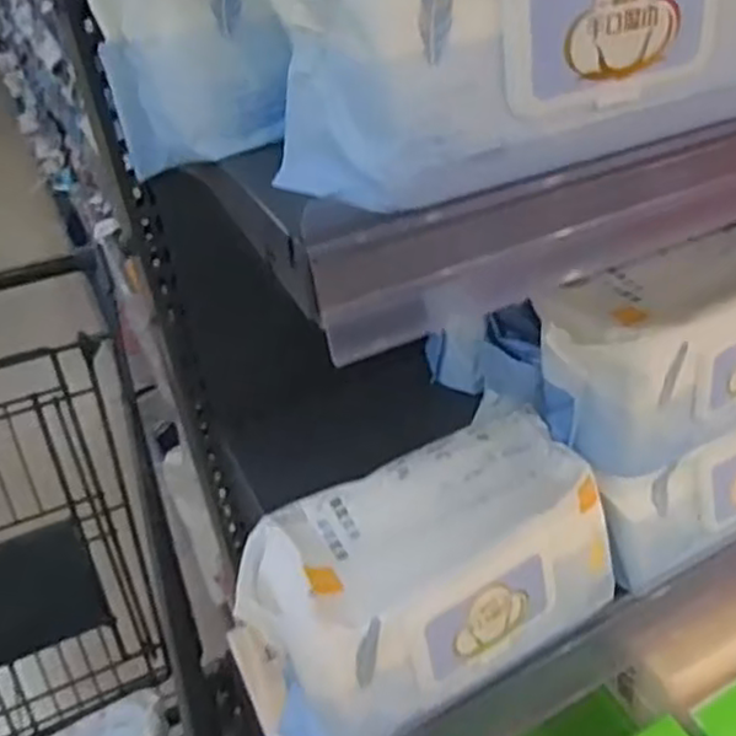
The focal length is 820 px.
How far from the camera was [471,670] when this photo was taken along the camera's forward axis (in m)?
0.470

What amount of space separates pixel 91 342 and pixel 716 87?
0.891 meters

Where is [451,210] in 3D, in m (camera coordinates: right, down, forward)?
(0.033, -0.061, 0.310)

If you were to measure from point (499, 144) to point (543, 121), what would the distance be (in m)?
0.020

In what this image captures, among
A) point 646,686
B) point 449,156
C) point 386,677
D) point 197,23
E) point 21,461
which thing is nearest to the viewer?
point 449,156

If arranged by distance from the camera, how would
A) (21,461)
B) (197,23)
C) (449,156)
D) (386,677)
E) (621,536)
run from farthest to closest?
(21,461)
(621,536)
(386,677)
(197,23)
(449,156)

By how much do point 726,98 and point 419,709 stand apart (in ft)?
1.174

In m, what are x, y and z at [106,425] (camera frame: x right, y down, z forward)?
(-0.322, 0.070, 1.098)

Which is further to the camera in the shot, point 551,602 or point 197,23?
point 551,602

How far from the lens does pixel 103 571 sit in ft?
3.705

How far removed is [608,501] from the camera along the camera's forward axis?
0.498 metres

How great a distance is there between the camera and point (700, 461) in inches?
19.82

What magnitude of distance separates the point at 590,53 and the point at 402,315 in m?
0.121

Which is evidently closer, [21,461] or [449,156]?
[449,156]

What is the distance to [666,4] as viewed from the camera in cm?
29.0

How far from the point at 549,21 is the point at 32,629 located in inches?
41.97

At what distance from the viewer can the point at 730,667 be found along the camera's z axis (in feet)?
1.764

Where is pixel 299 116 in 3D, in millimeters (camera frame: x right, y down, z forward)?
(-25, -97, 315)

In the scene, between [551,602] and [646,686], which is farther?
[646,686]

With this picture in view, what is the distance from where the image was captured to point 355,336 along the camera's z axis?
1.009 feet

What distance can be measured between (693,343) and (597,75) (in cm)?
21.0

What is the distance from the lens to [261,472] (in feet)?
2.450

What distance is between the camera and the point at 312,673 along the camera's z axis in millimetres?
448
